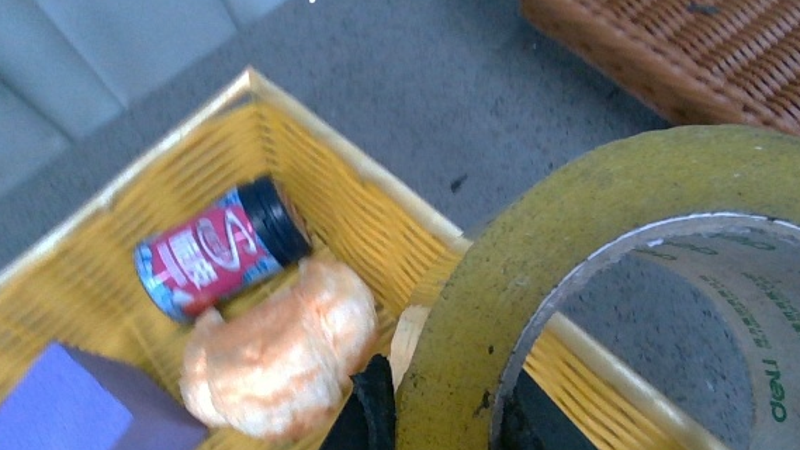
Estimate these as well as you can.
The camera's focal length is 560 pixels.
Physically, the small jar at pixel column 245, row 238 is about 0.079 meters in length.
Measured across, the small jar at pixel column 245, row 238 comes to 0.040 meters.
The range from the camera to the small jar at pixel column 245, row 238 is 0.261 meters.
